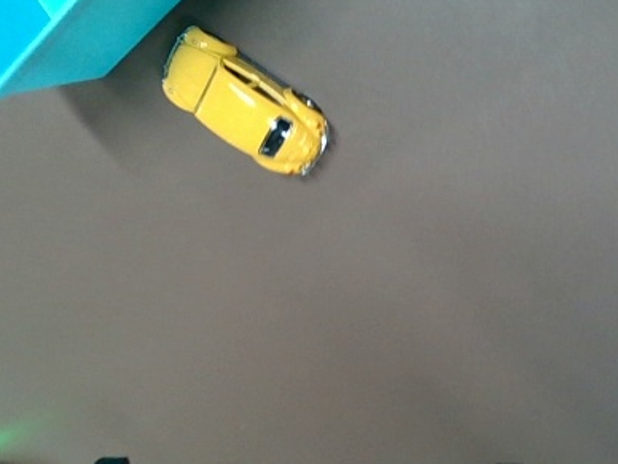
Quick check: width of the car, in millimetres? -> Looks like 46mm.
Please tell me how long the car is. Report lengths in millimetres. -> Roughly 110mm.
